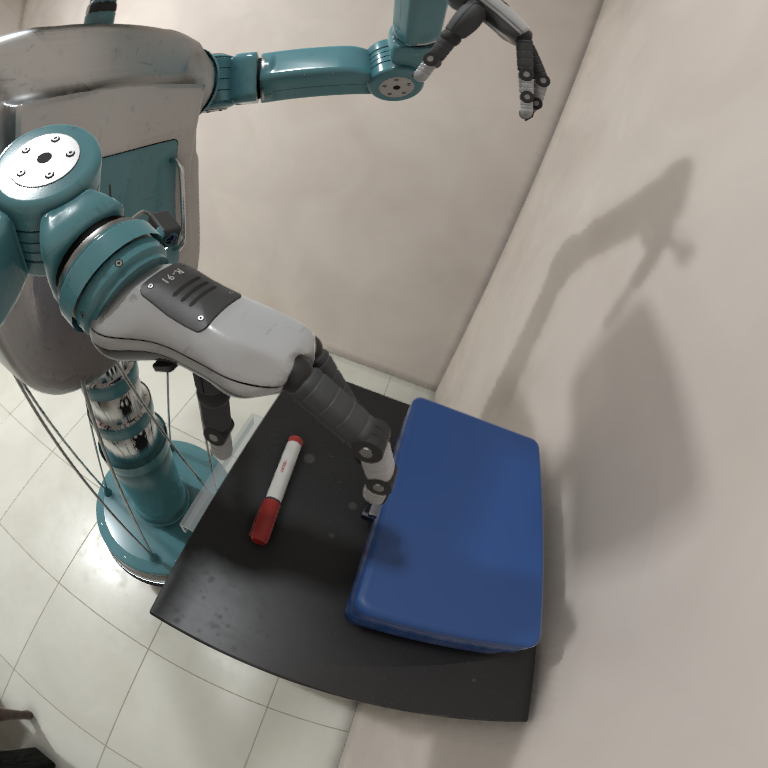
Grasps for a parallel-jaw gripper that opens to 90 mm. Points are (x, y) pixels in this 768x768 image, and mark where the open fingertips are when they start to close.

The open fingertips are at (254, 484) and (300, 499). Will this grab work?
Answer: Yes

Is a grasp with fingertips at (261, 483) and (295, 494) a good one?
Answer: Yes

